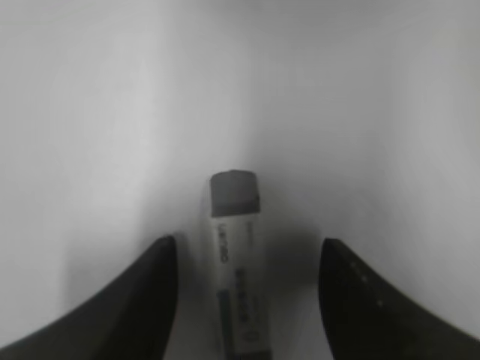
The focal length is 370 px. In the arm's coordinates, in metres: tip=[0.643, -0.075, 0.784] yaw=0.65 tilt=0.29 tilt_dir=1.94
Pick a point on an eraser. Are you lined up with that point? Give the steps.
Eraser: at (239, 277)
Spot straight below the gripper: (248, 276)
Gap right in the picture: about -0.004 m
Gap up in the picture: about 0.002 m
Picture right, in the arm's axes = (cos(yaw), sin(yaw)) = (cos(0.65), sin(0.65)) = (0.796, 0.605)
Picture up, in the arm's axes = (-sin(yaw), cos(yaw)) = (-0.605, 0.796)
Move = gap right * picture right + gap up * picture up = -0.004 * (0.796, 0.605) + 0.002 * (-0.605, 0.796) = (-0.004, -0.001) m
New position = tip + move = (0.643, -0.075) + (-0.004, -0.001) = (0.639, -0.076) m
Distance to move = sqrt((-0.004)^2 + (-0.001)^2) = 0.004 m
Lined up (within 0.02 m)? 0.004 < 0.02, so yes
